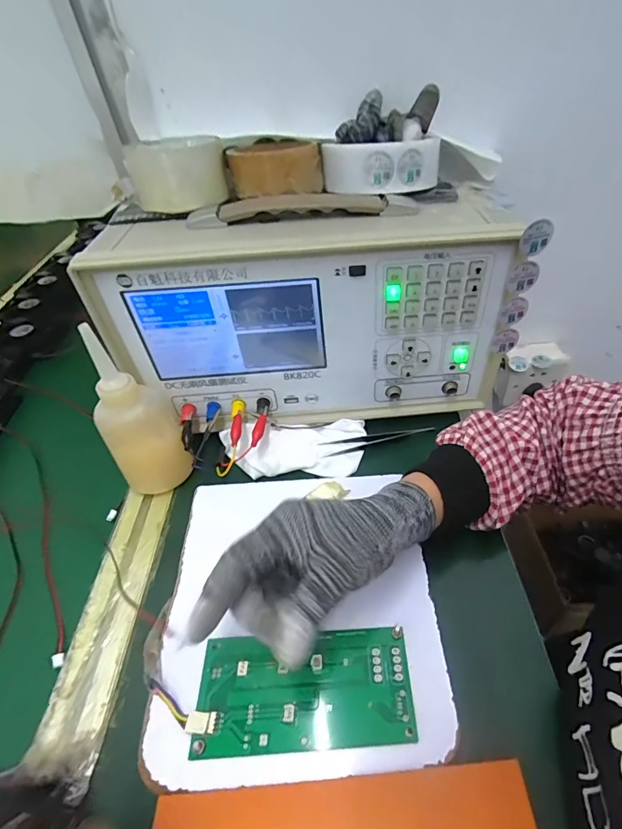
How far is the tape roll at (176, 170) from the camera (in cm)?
37.2
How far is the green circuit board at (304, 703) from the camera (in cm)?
26.1
